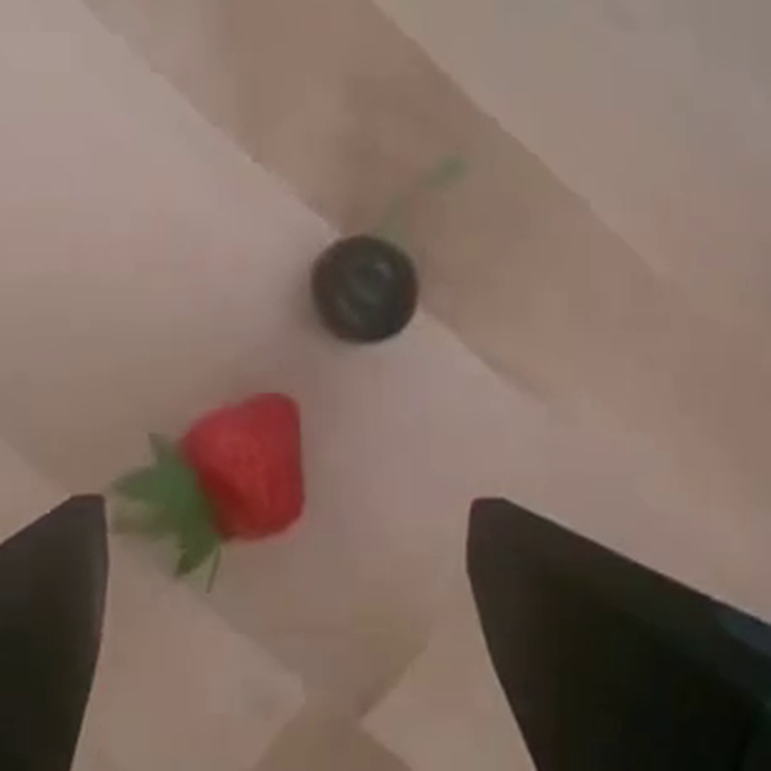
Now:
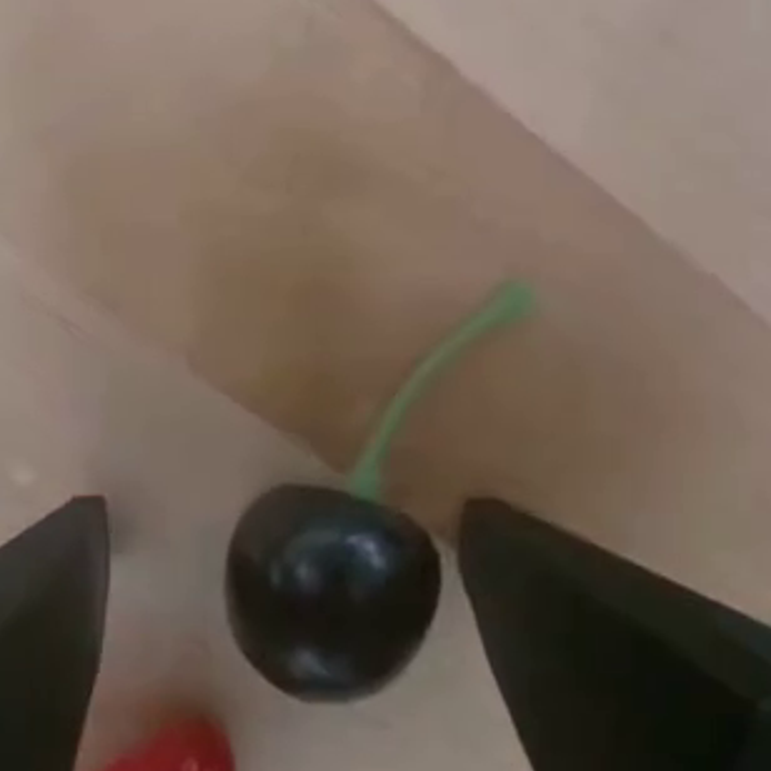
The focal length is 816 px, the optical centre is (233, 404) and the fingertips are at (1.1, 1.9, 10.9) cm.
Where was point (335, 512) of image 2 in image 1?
[368, 252]
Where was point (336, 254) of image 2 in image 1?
[371, 138]
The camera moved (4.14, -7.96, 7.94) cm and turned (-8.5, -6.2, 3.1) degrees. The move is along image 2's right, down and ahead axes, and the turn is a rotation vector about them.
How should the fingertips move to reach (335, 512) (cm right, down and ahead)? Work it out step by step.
In image 1: (368, 252)
Lens distortion: small
With the camera's turn undone = (368, 252) rotated by (8.5, 6.2, -3.1) degrees = (456, 107)
Shift in y = 107 - 512 = -405 px
Pixels from centre = 107 - 404 = -297 px
Depth = (focal length * move down - pixels from centre * move ahead) / shift = (816 * (-7.96) - (-297) * 7.94) / (-405) = (-6495.36 - (-2358.18)) / (-405) = -4137.18 / (-405) = 10.2 cm
Right of the camera = (x - centre x) * depth / focal length = (335 - 233) * 10.2 / 816 = 1.3 cm
Down from the camera = (y - centre y) * depth / focal length = (512 - 404) * 10.2 / 816 = 1.3 cm
From the fingertips = (right, down, depth) - fingertips = (1.3, 1.3, 10.2) - (1.1, 1.9, 10.9) = (0.2, -0.6, -0.7) cm
Would the fingertips close on that exact spot? yes
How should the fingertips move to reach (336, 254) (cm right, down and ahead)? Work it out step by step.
In image 1: (371, 138)
Lens distortion: small
With the camera's turn undone = (371, 138) rotated by (8.5, 6.2, -3.1) degrees = (457, -23)
Shift in y = -23 - 254 = -277 px
Pixels from centre = -23 - 404 = -427 px
Depth = (focal length * move down - pixels from centre * move ahead) / shift = (816 * (-7.96) - (-427) * 7.94) / (-277) = (-6495.36 - (-3390.38)) / (-277) = -3104.98 / (-277) = 11.2 cm
Right of the camera = (x - centre x) * depth / focal length = (336 - 233) * 11.2 / 816 = 1.4 cm
Down from the camera = (y - centre y) * depth / focal length = (254 - 404) * 11.2 / 816 = -2.1 cm
From the fingertips = (right, down, depth) - fingertips = (1.4, -2.1, 11.2) - (1.1, 1.9, 10.9) = (0.3, -4.0, 0.3) cm
Would the fingertips close on that exact spot? no
